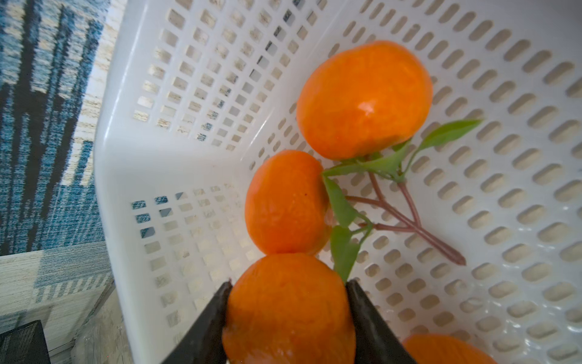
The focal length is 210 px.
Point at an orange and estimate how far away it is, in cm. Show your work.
Location: (366, 95)
Edge pixels: (346, 51), (380, 149)
Span in pixels = √((380 − 346)² + (149 − 51)²) = 104 px
Actual span ≈ 4.7 cm
Distance from the camera = focal length × actual span ÷ span in pixels = 210 × 4.7 ÷ 104 = 9.5 cm
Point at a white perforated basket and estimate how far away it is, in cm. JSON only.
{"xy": [213, 65], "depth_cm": 14.0}
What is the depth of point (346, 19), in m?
0.146
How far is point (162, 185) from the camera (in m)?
0.151
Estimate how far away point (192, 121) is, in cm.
15.9
